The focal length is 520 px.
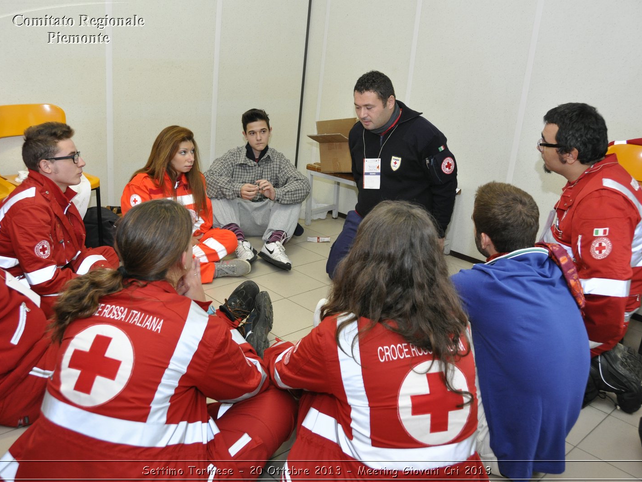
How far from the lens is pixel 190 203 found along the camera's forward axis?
386cm

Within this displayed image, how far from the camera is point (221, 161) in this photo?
440 cm

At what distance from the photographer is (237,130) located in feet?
16.8

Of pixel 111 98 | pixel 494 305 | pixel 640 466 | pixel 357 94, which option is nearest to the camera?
pixel 494 305

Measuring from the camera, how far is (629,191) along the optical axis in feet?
8.17

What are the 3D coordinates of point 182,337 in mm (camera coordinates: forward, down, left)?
(1513, 279, 401)

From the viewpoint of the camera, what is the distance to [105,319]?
1471mm

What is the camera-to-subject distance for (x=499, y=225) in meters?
2.01

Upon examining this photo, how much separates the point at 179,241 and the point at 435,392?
89 cm

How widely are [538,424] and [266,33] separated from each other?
4324 millimetres

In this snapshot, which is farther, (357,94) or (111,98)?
(111,98)

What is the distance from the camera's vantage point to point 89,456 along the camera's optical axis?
4.67ft

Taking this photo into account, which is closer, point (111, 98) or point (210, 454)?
point (210, 454)

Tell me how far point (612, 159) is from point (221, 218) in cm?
288

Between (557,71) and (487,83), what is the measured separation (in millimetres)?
542

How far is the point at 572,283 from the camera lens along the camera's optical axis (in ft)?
6.59

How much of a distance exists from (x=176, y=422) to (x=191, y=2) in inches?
155

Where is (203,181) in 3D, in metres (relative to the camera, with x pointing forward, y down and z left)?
(3.92, -0.44, 0.88)

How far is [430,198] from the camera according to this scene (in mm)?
3742

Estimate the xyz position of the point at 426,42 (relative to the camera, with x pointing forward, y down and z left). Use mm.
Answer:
(4558, -1722, -916)

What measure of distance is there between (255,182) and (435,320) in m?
3.11

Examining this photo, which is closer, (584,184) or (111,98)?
(584,184)

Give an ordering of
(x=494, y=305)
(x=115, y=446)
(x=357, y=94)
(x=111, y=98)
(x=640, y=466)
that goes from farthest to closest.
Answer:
(x=111, y=98)
(x=357, y=94)
(x=640, y=466)
(x=494, y=305)
(x=115, y=446)
